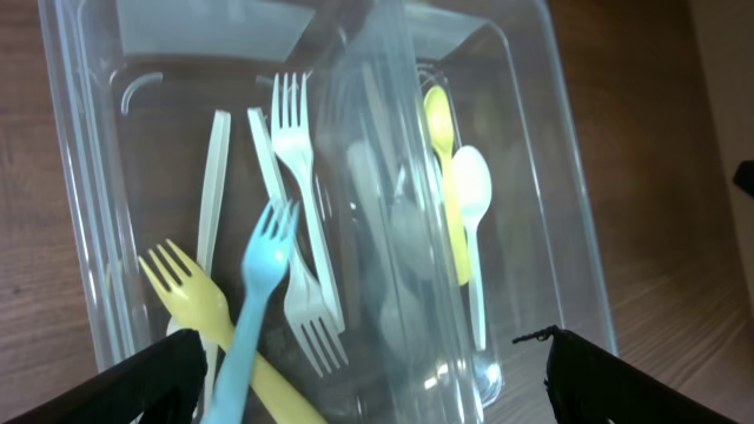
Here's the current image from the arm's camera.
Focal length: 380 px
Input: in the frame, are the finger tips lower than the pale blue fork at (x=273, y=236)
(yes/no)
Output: Yes.
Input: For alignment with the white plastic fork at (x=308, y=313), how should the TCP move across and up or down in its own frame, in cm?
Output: Go 4.5 centimetres left and 9.7 centimetres down.
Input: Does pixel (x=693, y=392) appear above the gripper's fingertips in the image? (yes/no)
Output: No.
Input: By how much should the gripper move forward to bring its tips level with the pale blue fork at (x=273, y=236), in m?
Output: I'd say 0.140 metres.
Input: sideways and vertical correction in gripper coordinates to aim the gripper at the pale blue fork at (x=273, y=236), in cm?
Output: The gripper should go 6.5 centimetres left and 4.7 centimetres down.
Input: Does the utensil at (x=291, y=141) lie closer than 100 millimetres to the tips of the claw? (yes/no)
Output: No
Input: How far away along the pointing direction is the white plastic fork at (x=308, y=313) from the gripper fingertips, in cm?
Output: I'd say 12.4 centimetres.
